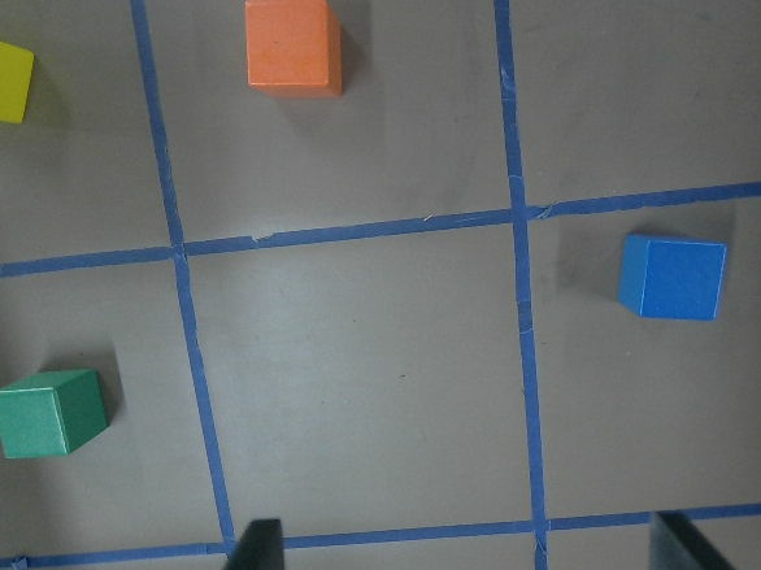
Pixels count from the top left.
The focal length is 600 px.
The blue block at (670, 275) sits two hundred seventy millimetres from the gripper's fingertips.
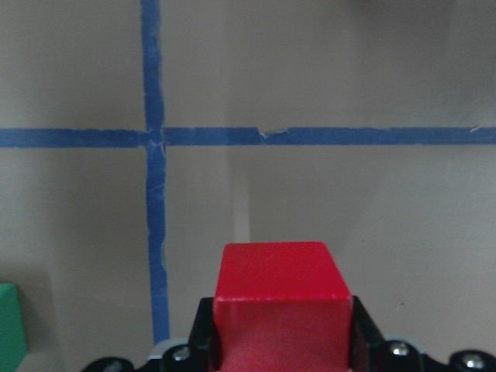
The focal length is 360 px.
The red block at (283, 305) sits twenty-seven millimetres from the gripper's fingertips.
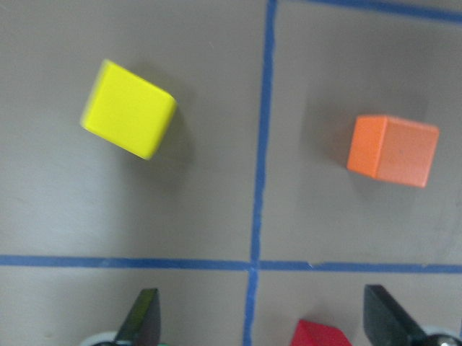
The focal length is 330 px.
The red block at (310, 334) sits one hundred ninety-five millimetres from the gripper's fingertips.
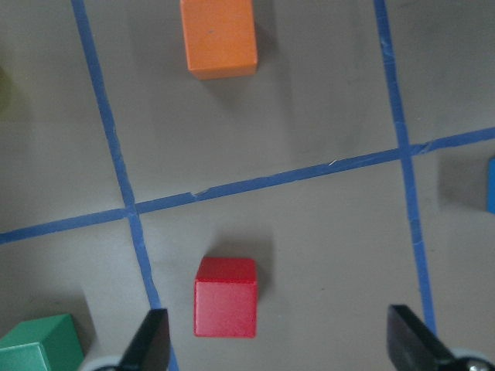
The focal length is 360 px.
The red block at (226, 284) sits one hundred twenty-one millimetres from the gripper's fingertips.
